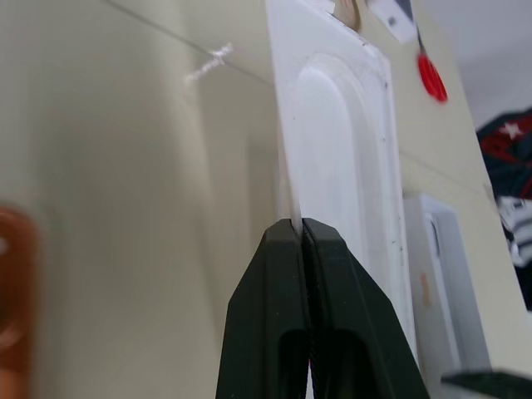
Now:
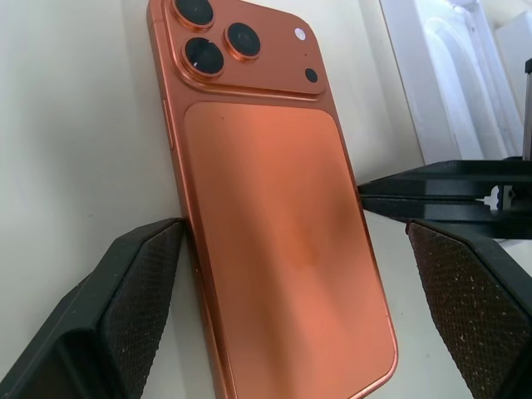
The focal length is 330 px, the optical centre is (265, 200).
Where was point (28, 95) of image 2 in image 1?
out of view
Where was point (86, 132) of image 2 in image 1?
out of view
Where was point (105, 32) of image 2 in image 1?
out of view
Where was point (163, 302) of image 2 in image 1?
on the gripper
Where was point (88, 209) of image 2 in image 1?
out of view
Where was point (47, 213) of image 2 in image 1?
out of view
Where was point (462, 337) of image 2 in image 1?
on the gripper
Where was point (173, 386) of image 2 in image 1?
out of view
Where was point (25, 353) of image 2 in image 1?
on the gripper
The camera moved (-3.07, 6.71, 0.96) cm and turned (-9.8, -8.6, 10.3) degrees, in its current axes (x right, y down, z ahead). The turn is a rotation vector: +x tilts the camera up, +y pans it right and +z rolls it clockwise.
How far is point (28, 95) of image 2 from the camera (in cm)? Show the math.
Match in image 1: out of view, so can't triangulate
Depth by eye: about 9.0 cm
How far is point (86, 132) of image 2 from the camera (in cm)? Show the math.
Match in image 1: out of view, so can't triangulate
Depth by eye: about 9.5 cm
